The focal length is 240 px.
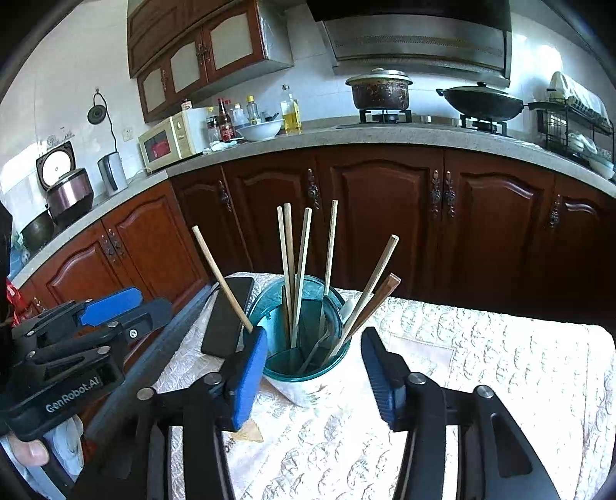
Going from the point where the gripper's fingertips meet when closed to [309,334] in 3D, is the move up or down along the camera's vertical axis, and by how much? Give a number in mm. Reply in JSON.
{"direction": "down", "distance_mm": 40}

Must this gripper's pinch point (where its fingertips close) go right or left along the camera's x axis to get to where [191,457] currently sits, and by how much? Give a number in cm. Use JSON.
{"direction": "left", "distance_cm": 3.5}

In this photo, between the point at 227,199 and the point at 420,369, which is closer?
the point at 420,369

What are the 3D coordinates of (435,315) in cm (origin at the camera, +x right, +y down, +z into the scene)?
(18.3, 6.2, 31.0)

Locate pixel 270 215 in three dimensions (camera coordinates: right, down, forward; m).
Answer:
(-0.157, -0.228, 0.903)

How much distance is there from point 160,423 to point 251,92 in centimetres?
155.7

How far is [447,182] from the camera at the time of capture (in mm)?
570

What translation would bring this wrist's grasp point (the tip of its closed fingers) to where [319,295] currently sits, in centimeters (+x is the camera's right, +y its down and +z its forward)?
(1.0, -1.0, 15.7)

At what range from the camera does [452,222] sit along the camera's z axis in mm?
636

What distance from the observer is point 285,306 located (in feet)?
0.945

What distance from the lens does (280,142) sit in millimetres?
682

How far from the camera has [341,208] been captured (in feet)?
2.537

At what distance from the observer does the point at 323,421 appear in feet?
0.871

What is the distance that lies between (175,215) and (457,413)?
1.299 meters

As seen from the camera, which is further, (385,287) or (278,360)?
(278,360)

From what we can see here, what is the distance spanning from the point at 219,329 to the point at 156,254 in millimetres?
868

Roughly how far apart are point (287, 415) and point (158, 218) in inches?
43.26

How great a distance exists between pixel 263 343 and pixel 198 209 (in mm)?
1107

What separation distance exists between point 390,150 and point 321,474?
28.96 inches

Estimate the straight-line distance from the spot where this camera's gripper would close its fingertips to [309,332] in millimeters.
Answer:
167

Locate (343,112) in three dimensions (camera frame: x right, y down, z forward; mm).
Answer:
(170, -830, 1013)

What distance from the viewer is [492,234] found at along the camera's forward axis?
0.591 metres

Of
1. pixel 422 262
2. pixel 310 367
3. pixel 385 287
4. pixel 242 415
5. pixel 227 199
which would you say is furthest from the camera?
pixel 227 199

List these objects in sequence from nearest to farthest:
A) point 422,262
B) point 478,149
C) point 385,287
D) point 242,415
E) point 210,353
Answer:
point 242,415 → point 385,287 → point 210,353 → point 478,149 → point 422,262

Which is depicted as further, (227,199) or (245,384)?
(227,199)

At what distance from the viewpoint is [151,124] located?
1.175m

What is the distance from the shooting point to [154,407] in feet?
0.214
